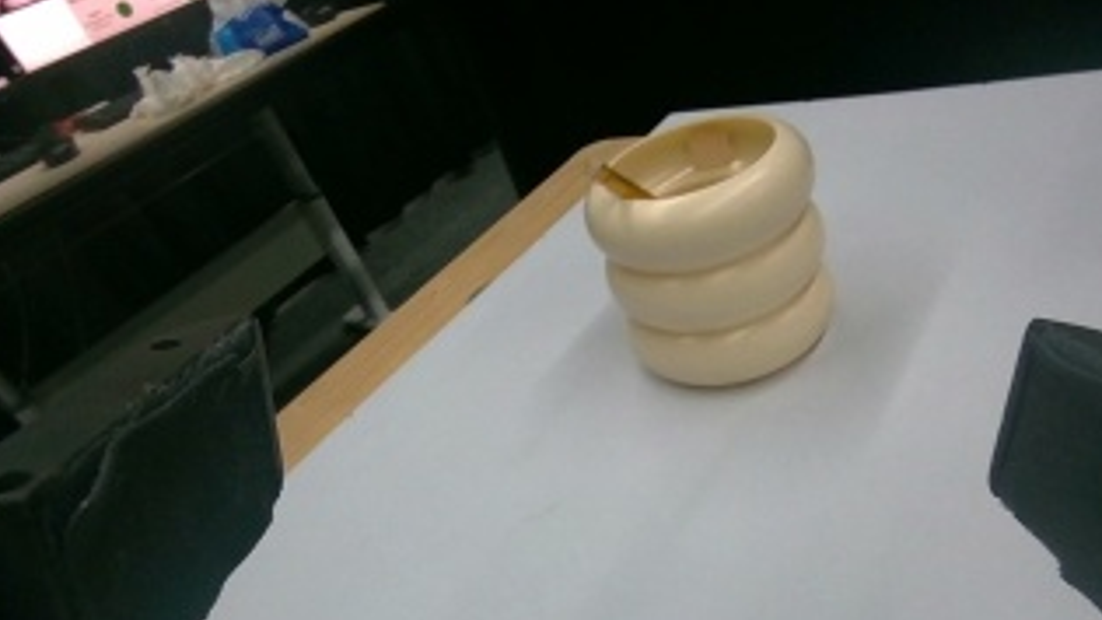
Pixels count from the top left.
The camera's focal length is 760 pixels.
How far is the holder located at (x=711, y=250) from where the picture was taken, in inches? 12.2 in
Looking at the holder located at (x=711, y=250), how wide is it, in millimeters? 98 mm
